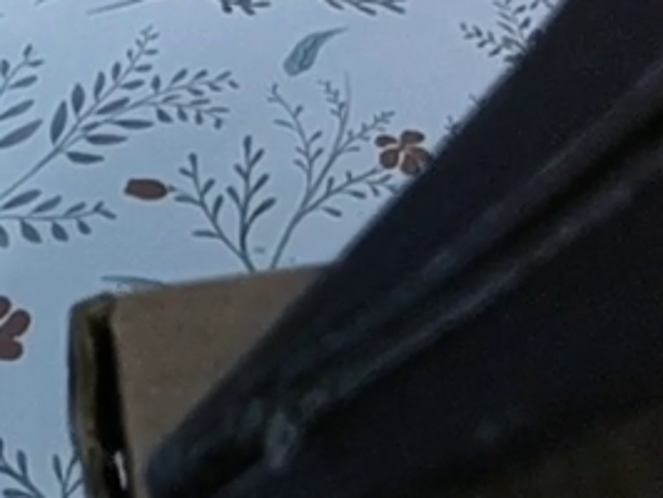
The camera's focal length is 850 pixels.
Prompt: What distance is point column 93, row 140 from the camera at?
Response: 193 mm

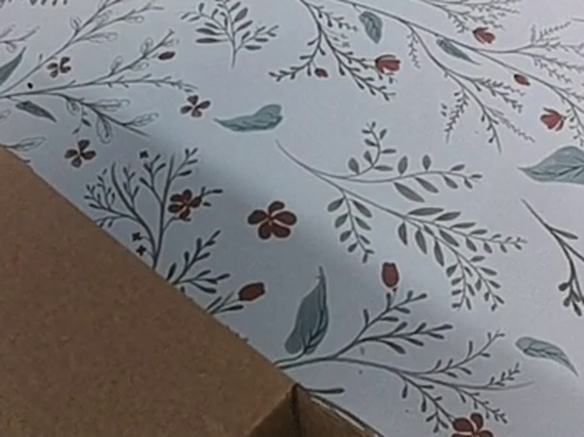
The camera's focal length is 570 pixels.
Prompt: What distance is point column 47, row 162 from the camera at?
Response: 236 mm

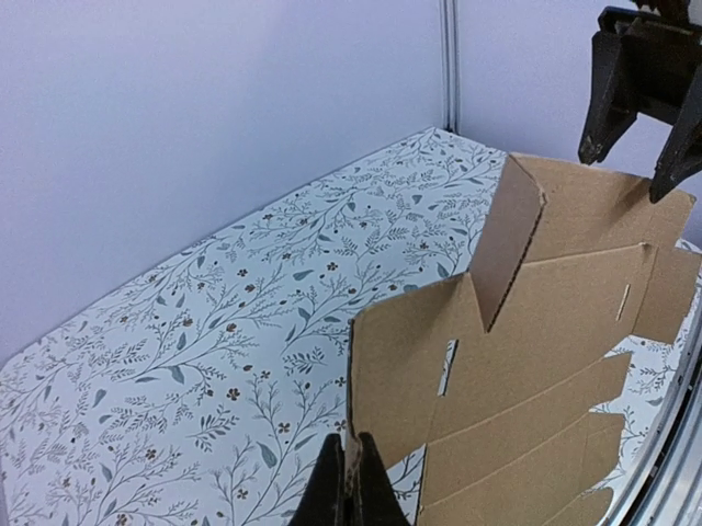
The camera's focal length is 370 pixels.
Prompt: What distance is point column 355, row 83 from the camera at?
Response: 698 mm

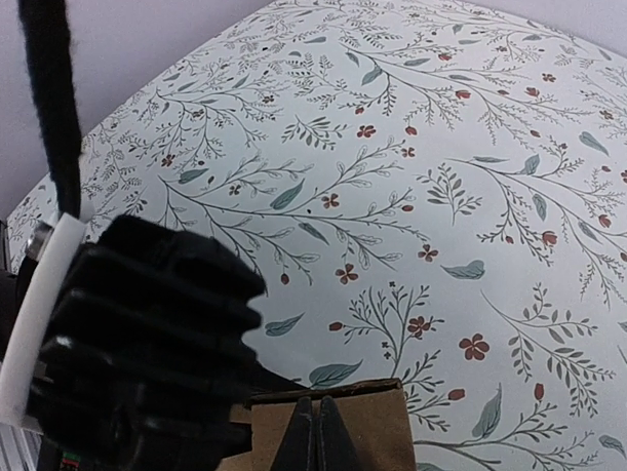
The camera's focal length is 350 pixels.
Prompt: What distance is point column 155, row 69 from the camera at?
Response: 520 mm

